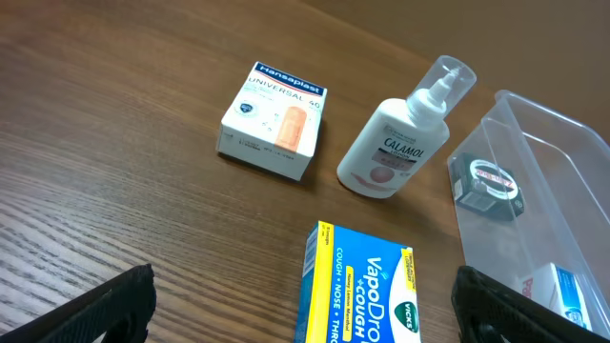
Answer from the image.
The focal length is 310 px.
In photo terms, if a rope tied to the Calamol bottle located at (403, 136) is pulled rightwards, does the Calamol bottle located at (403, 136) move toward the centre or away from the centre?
away from the centre
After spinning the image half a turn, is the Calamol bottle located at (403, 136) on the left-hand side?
yes
